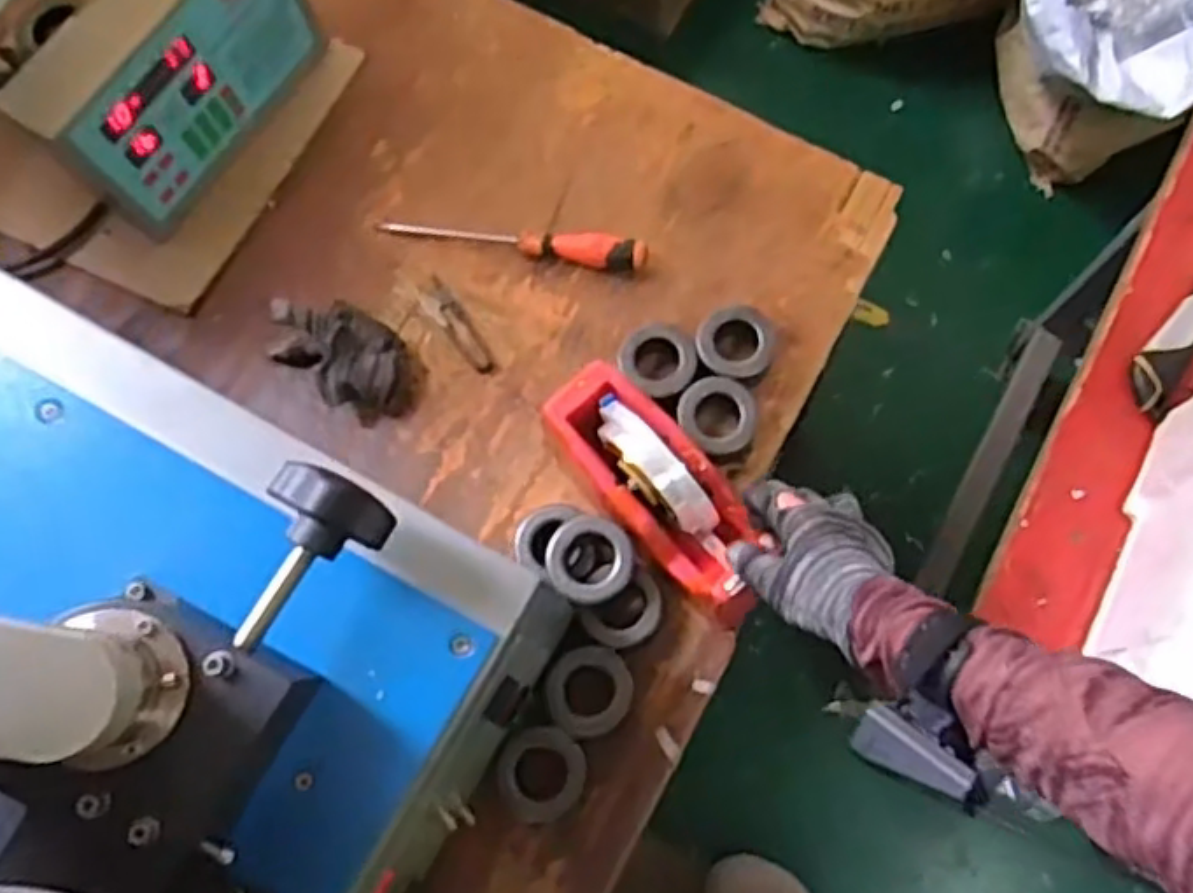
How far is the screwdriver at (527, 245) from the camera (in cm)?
82.4
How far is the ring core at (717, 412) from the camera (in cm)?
77.9
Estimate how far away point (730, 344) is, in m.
0.78
